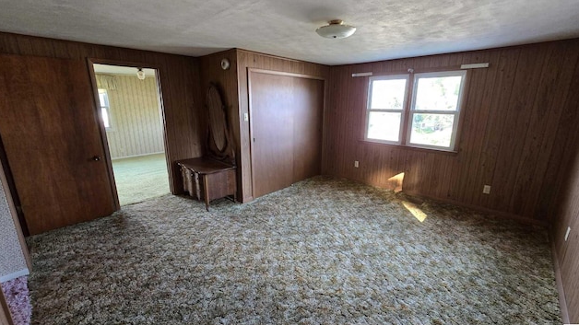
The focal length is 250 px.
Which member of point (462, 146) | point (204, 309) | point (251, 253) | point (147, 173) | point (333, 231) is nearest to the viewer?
point (204, 309)

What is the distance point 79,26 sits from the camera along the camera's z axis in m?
2.34

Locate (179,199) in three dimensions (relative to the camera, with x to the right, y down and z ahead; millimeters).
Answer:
(-1795, 601, 3992)

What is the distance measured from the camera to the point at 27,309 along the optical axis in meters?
1.85

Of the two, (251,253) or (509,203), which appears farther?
(509,203)

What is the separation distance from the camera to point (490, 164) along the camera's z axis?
3.43 meters

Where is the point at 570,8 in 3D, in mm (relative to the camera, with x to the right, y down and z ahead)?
(2113, -1159, 1854)

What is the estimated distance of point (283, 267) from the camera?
2354 mm

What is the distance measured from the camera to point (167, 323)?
5.74ft

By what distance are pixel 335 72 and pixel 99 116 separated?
13.1ft

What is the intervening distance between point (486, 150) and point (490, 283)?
2.04 metres

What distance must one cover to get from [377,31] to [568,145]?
2661 mm

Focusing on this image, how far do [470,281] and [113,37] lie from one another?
4384mm

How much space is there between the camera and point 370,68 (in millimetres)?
4393

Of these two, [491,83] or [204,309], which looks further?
[491,83]

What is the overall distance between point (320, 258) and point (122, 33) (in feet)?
10.3

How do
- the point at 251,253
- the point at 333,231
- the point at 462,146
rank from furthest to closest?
1. the point at 462,146
2. the point at 333,231
3. the point at 251,253

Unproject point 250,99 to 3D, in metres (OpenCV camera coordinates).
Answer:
(-0.59, -0.94, 3.68)

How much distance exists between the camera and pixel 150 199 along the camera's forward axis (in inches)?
157

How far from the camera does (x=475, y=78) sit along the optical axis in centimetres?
340

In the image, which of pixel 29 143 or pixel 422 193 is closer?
pixel 29 143

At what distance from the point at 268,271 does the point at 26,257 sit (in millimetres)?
2261

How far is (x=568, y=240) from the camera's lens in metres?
2.18
